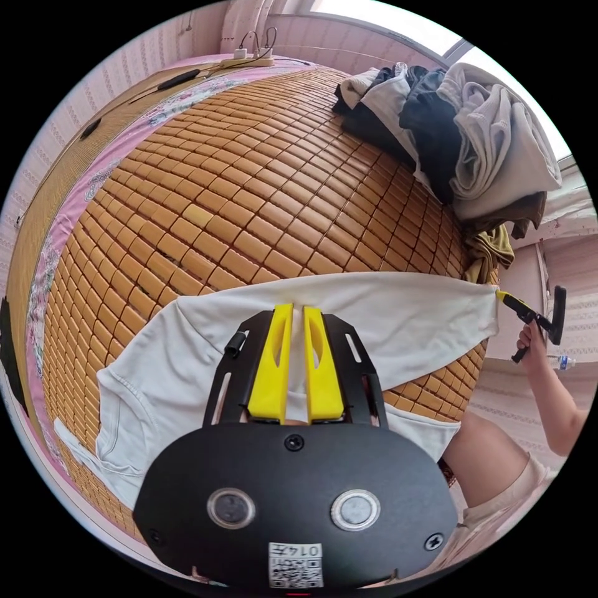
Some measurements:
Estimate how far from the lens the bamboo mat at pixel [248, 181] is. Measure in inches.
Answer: 7.6 in
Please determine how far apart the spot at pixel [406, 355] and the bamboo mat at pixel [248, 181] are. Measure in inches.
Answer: 12.4 in
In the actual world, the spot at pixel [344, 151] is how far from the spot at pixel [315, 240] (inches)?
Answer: 7.9 in
